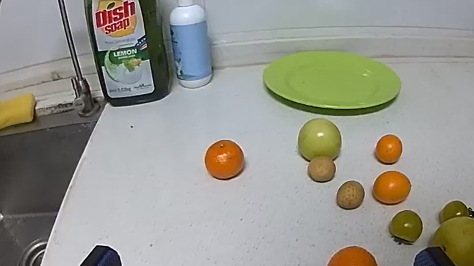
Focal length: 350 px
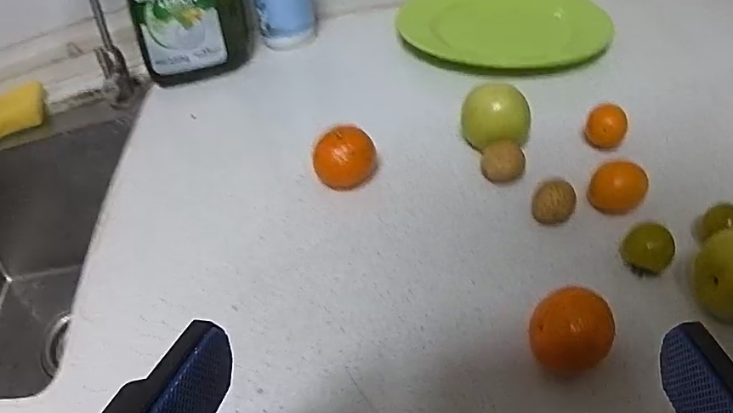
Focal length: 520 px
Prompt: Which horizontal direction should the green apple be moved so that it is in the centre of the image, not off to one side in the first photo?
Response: Left

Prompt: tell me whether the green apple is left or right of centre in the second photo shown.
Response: Right

